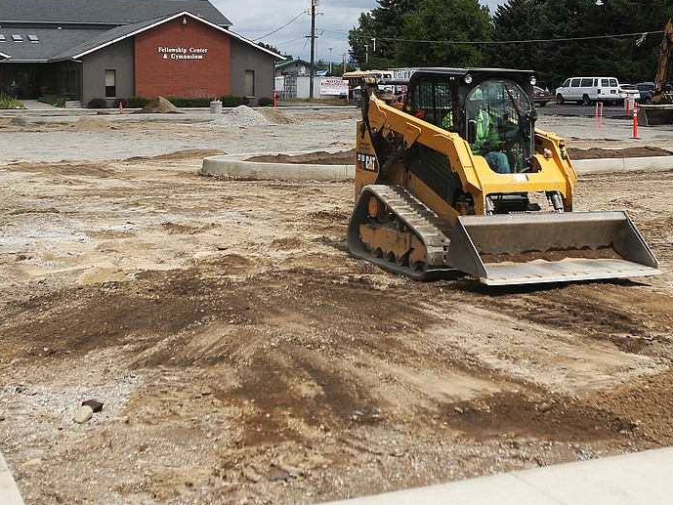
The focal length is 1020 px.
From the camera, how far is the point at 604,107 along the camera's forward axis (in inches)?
2359

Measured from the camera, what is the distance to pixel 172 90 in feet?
206

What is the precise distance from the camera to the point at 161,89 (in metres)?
62.7

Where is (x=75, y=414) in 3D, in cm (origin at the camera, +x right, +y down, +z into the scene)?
(-160, 100, 623)

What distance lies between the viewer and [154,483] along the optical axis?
17.3 feet

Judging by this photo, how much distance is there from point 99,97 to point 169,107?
934 centimetres

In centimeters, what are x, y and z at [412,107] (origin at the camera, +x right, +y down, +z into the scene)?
(87, -166, 1169)

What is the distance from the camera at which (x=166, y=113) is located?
51.9 meters

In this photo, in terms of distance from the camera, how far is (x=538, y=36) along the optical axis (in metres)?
78.0

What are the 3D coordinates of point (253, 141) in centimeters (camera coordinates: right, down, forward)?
(-261, -350, 3190)

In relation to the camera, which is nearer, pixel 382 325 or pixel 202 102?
pixel 382 325

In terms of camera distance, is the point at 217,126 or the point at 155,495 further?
the point at 217,126

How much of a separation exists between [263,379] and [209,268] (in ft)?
13.4

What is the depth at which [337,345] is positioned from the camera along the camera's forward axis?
7.78 meters

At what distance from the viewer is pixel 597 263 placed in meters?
10.2

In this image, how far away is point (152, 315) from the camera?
8.56 metres

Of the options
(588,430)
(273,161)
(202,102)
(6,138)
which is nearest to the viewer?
(588,430)

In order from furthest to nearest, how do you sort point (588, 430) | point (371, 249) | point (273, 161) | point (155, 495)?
1. point (273, 161)
2. point (371, 249)
3. point (588, 430)
4. point (155, 495)

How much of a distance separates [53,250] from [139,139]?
69.0 feet

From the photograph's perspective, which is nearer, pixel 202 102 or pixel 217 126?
pixel 217 126

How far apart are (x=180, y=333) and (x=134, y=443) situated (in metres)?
2.27

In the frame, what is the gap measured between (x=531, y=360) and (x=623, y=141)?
24.3 metres

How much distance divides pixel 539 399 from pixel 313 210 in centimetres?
924
